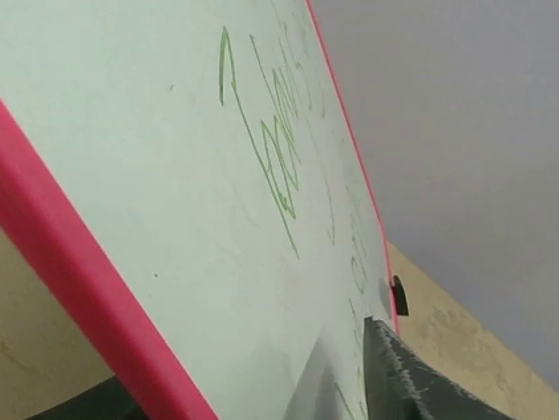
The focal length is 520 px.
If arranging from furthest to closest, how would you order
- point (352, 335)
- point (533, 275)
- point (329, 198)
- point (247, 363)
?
point (533, 275), point (329, 198), point (352, 335), point (247, 363)

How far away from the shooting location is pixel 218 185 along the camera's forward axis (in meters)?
0.11

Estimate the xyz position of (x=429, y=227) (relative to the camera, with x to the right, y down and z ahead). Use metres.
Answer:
(0.166, 0.020, 0.561)

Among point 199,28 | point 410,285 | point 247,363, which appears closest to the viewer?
point 247,363

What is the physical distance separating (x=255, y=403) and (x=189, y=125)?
54mm

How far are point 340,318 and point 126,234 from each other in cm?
12.1

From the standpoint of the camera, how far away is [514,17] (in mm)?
487

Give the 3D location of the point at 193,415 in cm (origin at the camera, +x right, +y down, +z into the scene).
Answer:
(-1.2, 2.9, 7.2)

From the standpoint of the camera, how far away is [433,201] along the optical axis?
553 millimetres

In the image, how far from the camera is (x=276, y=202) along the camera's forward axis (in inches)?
5.67

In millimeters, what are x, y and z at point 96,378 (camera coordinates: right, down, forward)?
(-77, 71, 220)

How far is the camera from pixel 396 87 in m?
0.54

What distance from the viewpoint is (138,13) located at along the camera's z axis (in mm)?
96

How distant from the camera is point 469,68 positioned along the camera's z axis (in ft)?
1.68

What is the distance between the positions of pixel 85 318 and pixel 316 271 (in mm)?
108

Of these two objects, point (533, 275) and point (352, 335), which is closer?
point (352, 335)

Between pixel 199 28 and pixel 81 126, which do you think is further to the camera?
pixel 199 28

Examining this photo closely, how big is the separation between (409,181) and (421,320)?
174 mm

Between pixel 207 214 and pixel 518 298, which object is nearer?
pixel 207 214

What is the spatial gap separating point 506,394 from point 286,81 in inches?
14.61

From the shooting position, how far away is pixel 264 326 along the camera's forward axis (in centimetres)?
10.8

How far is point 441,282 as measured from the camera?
567 mm

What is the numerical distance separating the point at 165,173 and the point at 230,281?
0.96 inches
